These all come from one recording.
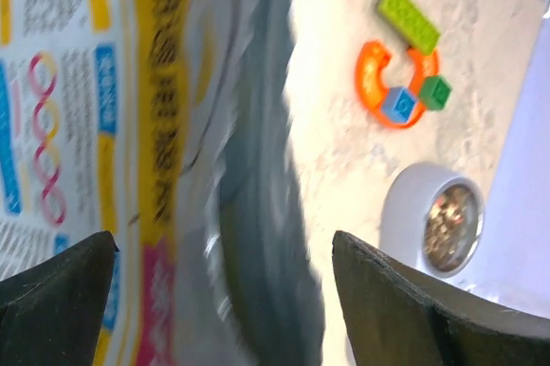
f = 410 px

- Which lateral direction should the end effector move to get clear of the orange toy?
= left
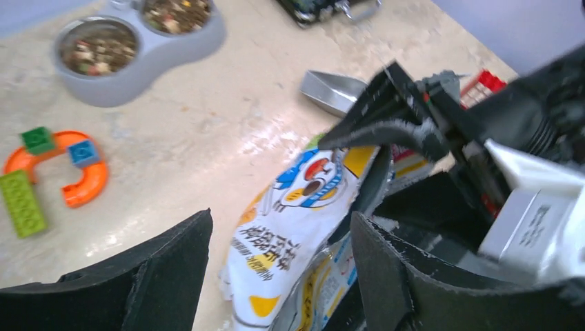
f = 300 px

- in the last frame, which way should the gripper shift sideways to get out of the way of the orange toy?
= right
